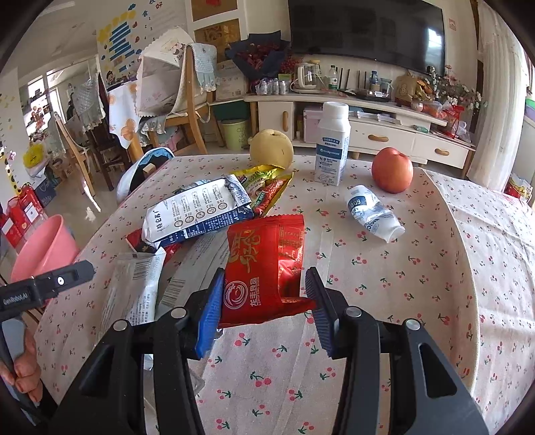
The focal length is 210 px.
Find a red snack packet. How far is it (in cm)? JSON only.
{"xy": [267, 264], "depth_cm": 10.8}
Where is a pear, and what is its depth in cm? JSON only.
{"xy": [271, 149], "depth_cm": 33.1}
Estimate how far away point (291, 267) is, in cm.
11.0
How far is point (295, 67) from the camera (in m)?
1.15
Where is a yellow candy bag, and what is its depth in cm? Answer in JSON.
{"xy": [267, 184], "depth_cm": 28.3}
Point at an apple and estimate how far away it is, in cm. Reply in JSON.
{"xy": [391, 169], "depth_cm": 28.3}
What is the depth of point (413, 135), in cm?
104.7
